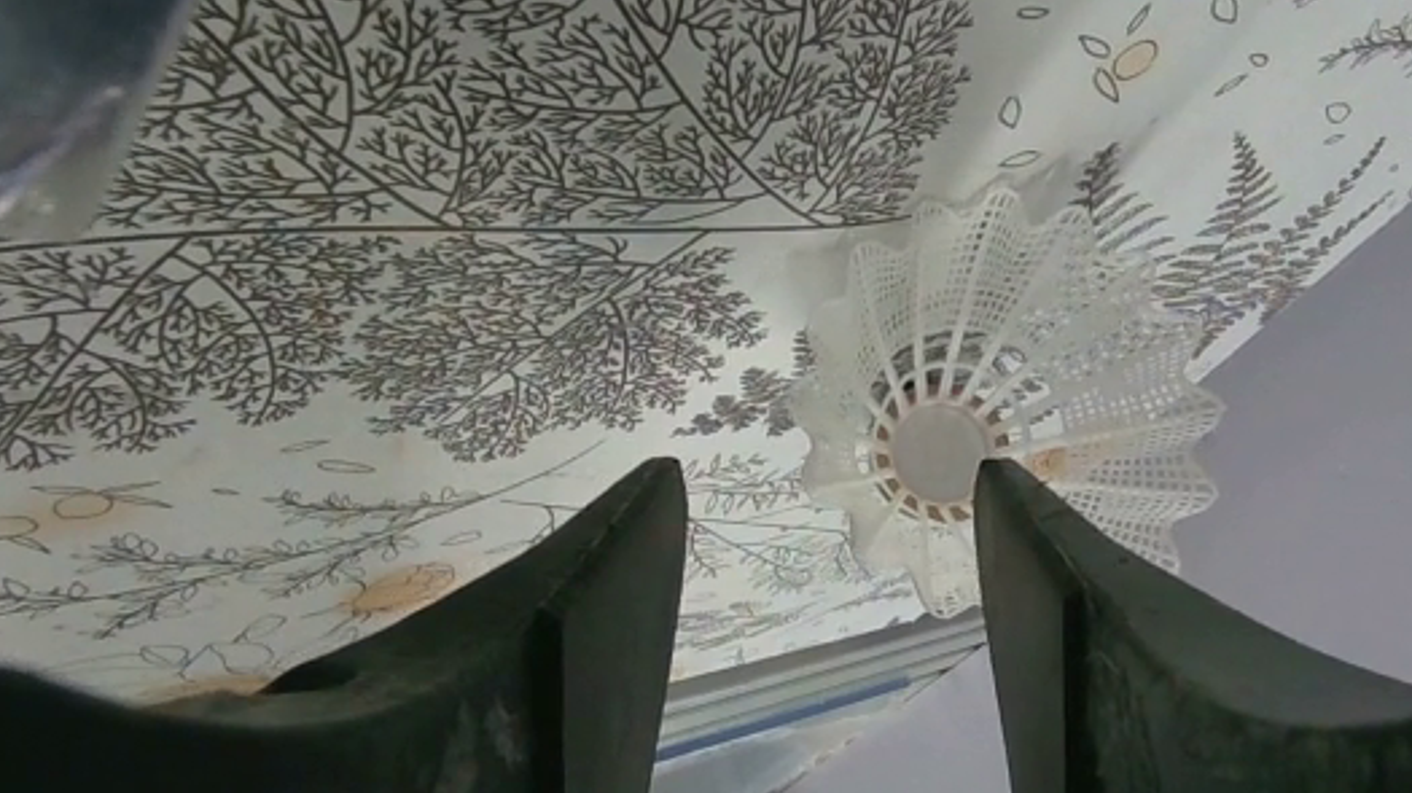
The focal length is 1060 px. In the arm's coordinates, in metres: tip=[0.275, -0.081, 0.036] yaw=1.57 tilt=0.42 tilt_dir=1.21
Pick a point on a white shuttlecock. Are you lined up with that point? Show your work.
White shuttlecock: at (988, 342)
Spot straight below the gripper: (743, 310)
Error right in the picture ≈ 0.034 m
Error up in the picture ≈ -0.004 m
Picture right, in the arm's axes = (cos(yaw), sin(yaw)) = (cos(1.57), sin(1.57)) = (0.001, 1.000)
Picture up, in the arm's axes = (-sin(yaw), cos(yaw)) = (-1.000, 0.001)
Move = error right * picture right + error up * picture up = 0.034 * (0.001, 1.000) + (-0.004) * (-1.000, 0.001) = (0.004, 0.034) m
New position = tip + move = (0.275, -0.081) + (0.004, 0.034) = (0.279, -0.047) m
Distance to move = sqrt(0.004^2 + 0.034^2) = 0.034 m
Lined up (within 0.02 m)? 0.034 >= 0.02, so no
